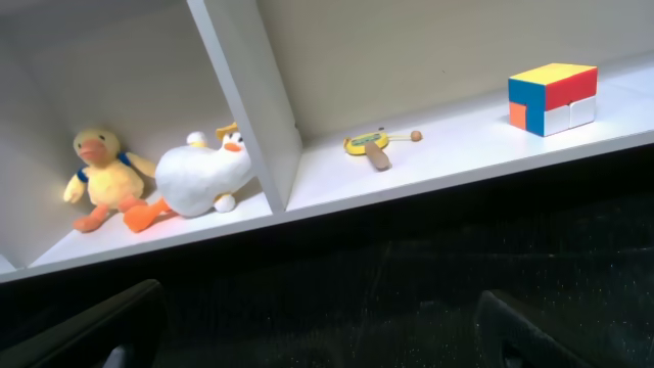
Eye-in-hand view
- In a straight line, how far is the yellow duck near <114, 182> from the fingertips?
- About 426 mm.
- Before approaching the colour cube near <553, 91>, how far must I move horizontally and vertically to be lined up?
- Right: 194 mm, up: 10 mm.
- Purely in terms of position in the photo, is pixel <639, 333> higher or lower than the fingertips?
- Lower.
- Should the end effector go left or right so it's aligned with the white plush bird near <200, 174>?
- Left.
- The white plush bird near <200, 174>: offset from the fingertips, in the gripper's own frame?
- Left: 130 mm, down: 74 mm, forward: 227 mm.
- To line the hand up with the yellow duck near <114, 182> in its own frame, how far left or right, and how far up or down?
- Left: 276 mm, down: 123 mm.
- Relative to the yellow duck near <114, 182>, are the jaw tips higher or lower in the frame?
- Lower.
